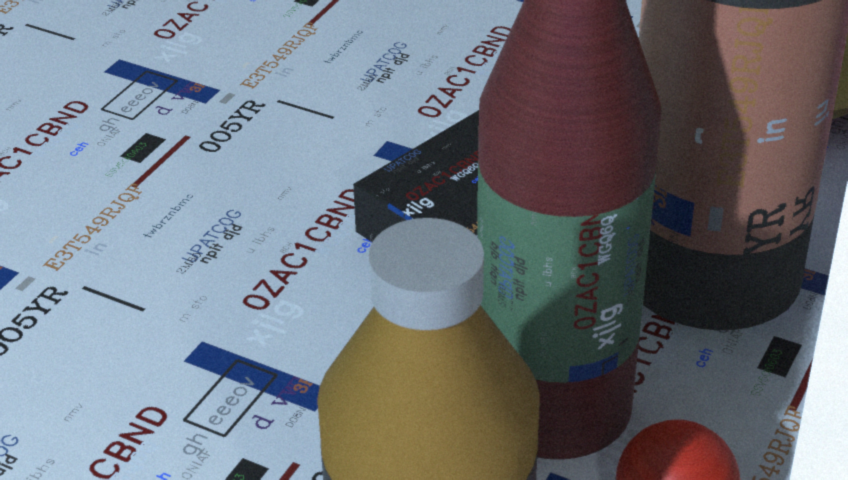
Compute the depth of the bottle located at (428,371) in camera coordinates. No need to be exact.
422 mm.

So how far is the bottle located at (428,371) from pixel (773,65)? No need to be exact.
213 mm.

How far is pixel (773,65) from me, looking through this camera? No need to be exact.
568 mm.

